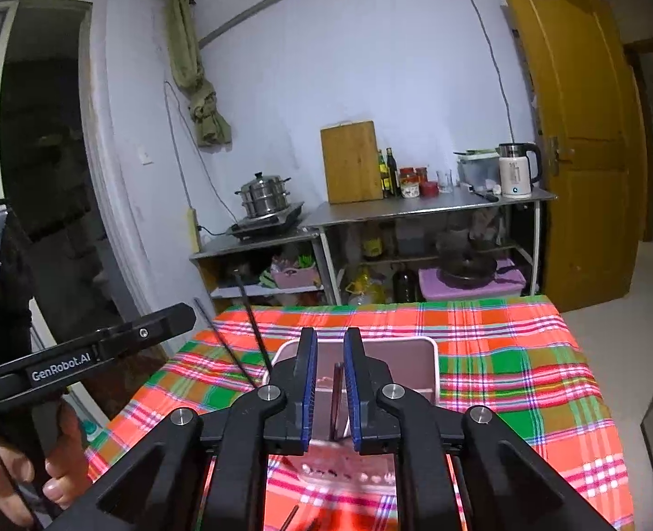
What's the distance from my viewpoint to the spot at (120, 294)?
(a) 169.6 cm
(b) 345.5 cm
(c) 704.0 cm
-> a
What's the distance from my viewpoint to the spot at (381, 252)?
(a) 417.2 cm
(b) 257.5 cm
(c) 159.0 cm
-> c
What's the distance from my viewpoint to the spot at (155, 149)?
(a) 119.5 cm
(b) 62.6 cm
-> a
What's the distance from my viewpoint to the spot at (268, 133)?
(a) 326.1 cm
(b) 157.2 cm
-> b
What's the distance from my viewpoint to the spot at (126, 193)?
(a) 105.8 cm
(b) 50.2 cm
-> a
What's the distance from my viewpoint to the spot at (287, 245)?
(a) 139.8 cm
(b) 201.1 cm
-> a
